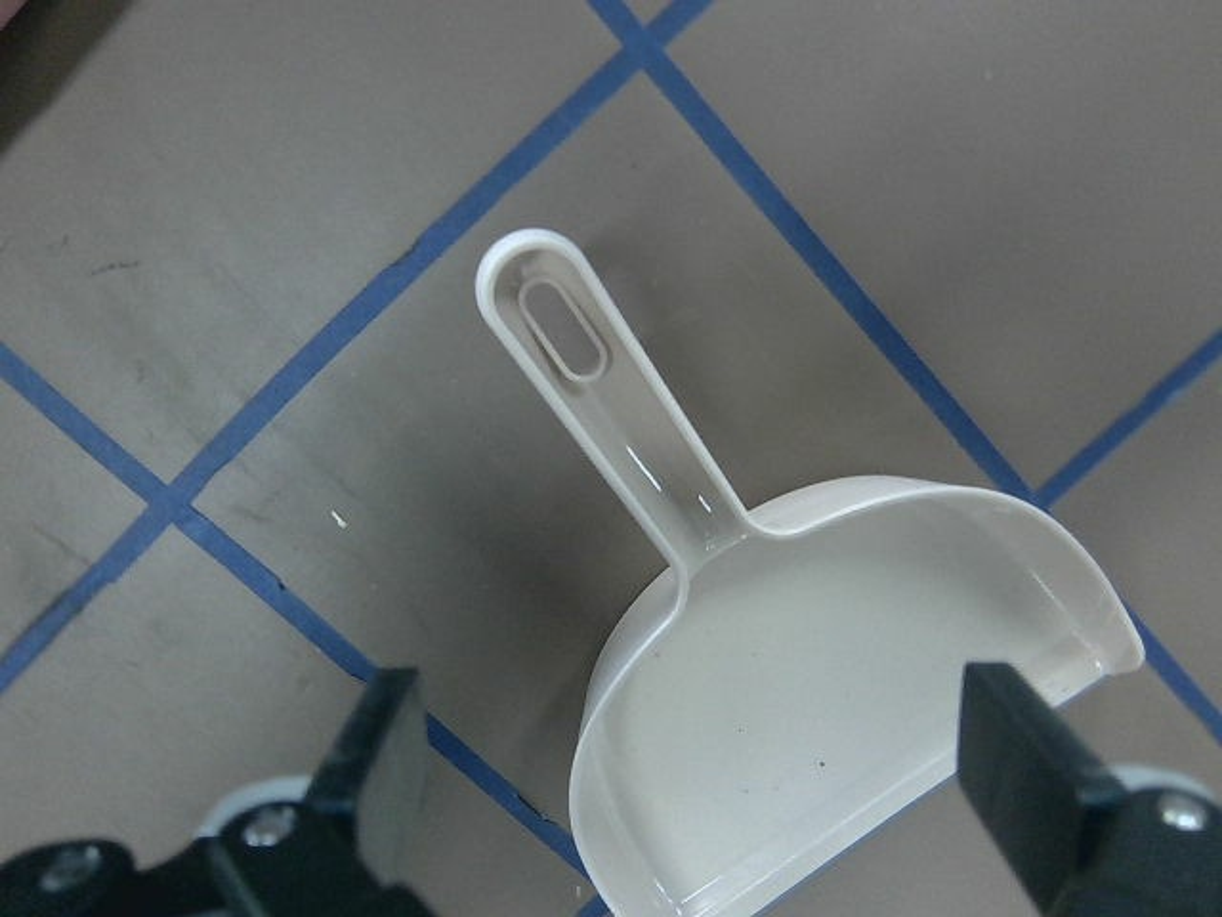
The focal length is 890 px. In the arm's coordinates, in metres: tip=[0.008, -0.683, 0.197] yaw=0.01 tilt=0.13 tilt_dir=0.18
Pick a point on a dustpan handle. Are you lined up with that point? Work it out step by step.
Dustpan handle: pixel (541, 295)
Where the gripper would land: (604, 468)
Offset right in the picture: about -0.022 m
Offset up in the picture: about 0.065 m
Picture right, in the arm's axes = (cos(yaw), sin(yaw)) = (cos(0.01), sin(0.01)) = (1.000, 0.010)
Picture up, in the arm's axes = (-sin(yaw), cos(yaw)) = (-0.010, 1.000)
Move = offset right * picture right + offset up * picture up = -0.022 * (1.000, 0.010) + 0.065 * (-0.010, 1.000) = (-0.023, 0.065) m
Goal = tip + move = (0.008, -0.683) + (-0.023, 0.065) = (-0.015, -0.618) m
Distance to move = sqrt((-0.023)^2 + 0.065^2) = 0.069 m
Lined up (within 0.02 m)? 0.069 >= 0.02, so no
